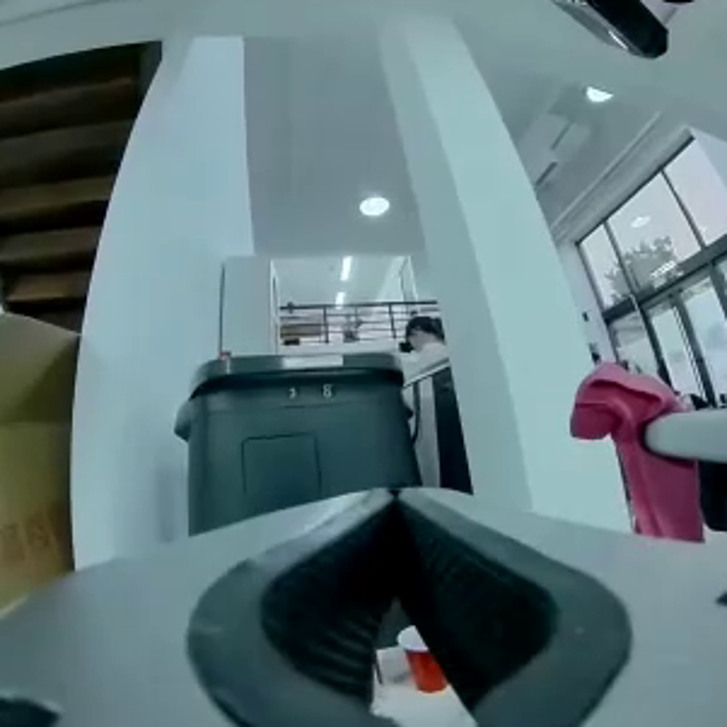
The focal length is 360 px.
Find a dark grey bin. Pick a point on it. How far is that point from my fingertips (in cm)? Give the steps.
Where the fingertips would meet: pixel (409, 480), depth ≈ 11.0 cm
Dark grey bin: pixel (276, 431), depth ≈ 74.3 cm
Ahead = object depth − fingertip depth = 74.3 − 11.0 = 63.3 cm
Right of the fingertips ≈ -23.9 cm
Down from the fingertips ≈ 20.1 cm
Distance = √(ahead² + right² + down²) = √(63.3² + (-23.9)² + 20.1²) = 70.6 cm
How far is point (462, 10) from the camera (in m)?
1.290
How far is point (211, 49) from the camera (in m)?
1.537
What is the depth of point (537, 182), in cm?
537.0
